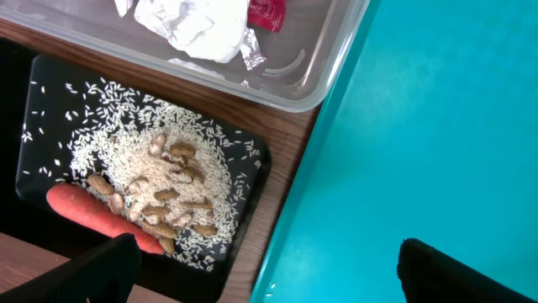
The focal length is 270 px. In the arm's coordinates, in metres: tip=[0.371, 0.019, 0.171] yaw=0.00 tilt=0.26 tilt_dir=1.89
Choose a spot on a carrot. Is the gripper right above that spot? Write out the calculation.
Carrot: at (71, 202)
Spot straight below the gripper: (284, 149)
Gap right in the image ≈ -0.216 m
Gap up in the image ≈ -0.058 m
Image right, in the arm's axes = (cos(yaw), sin(yaw)) = (cos(0.00), sin(0.00)) = (1.000, 0.000)
Image up, in the arm's axes = (-sin(yaw), cos(yaw)) = (0.000, 1.000)
Move = gap right × image right + gap up × image up = -0.216 × (1.000, 0.000) + (-0.058) × (0.000, 1.000) = (-0.216, -0.058) m
Goal = tip + move = (0.371, 0.019) + (-0.216, -0.058) = (0.155, -0.039) m
Distance to move = √((-0.216)² + (-0.058)²) = 0.224 m
Lined up (within 0.02 m)? 0.224 ≥ 0.02, so no
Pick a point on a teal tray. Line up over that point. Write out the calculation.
Teal tray: at (419, 167)
Spot straight below the gripper: (284, 149)
Gap right in the image ≈ 0.129 m
Gap up in the image ≈ -0.012 m
Image right, in the arm's axes = (cos(yaw), sin(yaw)) = (cos(0.00), sin(0.00)) = (1.000, 0.000)
Image up, in the arm's axes = (-sin(yaw), cos(yaw)) = (0.000, 1.000)
Move = gap right × image right + gap up × image up = 0.129 × (1.000, 0.000) + (-0.012) × (0.000, 1.000) = (0.129, -0.012) m
Goal = tip + move = (0.371, 0.019) + (0.129, -0.012) = (0.500, 0.007) m
Distance to move = √(0.129² + (-0.012)²) = 0.130 m
Already lined up (within 0.02 m)? 0.130 ≥ 0.02, so no
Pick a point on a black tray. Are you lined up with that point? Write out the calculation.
Black tray: at (32, 223)
Spot straight below the gripper: (284, 149)
Gap right in the image ≈ -0.275 m
Gap up in the image ≈ -0.089 m
Image right, in the arm's axes = (cos(yaw), sin(yaw)) = (cos(0.00), sin(0.00)) = (1.000, 0.000)
Image up, in the arm's axes = (-sin(yaw), cos(yaw)) = (0.000, 1.000)
Move = gap right × image right + gap up × image up = -0.275 × (1.000, 0.000) + (-0.089) × (0.000, 1.000) = (-0.275, -0.089) m
Goal = tip + move = (0.371, 0.019) + (-0.275, -0.089) = (0.096, -0.070) m
Distance to move = √((-0.275)² + (-0.089)²) = 0.289 m
Lined up (within 0.02 m)? 0.289 ≥ 0.02, so no
